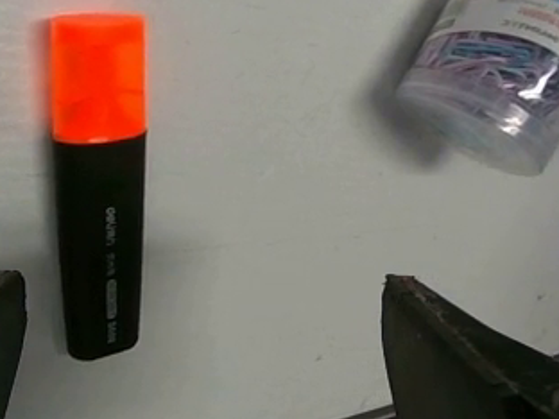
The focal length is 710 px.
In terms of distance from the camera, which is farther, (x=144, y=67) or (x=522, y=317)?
(x=522, y=317)

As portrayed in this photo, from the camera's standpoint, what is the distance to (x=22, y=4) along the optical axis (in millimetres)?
179

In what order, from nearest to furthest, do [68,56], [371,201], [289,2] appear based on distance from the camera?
[68,56]
[289,2]
[371,201]

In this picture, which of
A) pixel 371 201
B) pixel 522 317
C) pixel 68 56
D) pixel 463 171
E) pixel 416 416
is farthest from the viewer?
pixel 522 317

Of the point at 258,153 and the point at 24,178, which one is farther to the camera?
the point at 258,153

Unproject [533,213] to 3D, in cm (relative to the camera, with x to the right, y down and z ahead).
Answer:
(12.6, 0.2, 36.2)

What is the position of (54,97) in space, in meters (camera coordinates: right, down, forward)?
(-0.061, -0.030, 0.185)

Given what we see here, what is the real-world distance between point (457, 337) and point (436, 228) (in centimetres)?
21.5

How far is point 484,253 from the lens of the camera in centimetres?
34.7

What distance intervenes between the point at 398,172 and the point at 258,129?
7.6 centimetres

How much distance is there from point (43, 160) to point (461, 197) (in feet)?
0.634

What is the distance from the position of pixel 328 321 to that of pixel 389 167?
6.8 cm

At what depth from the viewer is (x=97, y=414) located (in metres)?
0.238

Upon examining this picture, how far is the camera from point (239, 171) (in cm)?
24.0

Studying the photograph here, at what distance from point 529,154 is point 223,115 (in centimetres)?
10.4

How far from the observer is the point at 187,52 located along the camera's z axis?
0.699ft

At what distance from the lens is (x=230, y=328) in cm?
26.3

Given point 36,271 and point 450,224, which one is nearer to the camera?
point 36,271

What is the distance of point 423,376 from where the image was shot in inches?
4.64

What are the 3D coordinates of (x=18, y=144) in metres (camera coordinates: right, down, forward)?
(-0.072, -0.018, 0.190)

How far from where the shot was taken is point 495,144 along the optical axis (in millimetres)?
247

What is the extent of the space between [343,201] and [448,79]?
0.063 meters

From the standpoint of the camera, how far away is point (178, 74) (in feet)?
0.702
